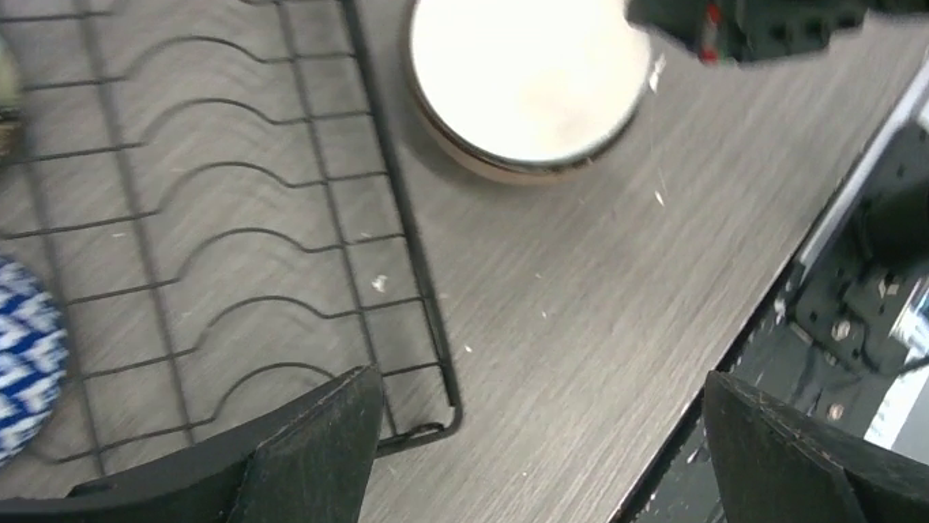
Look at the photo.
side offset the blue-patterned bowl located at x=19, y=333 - Left: 21.8 centimetres.
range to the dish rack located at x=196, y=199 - 30.4 centimetres.
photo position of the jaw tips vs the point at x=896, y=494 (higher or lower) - Higher.
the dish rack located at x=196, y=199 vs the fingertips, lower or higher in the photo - Higher.
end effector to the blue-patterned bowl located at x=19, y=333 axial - 6.7 centimetres.
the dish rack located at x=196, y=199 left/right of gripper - Left.
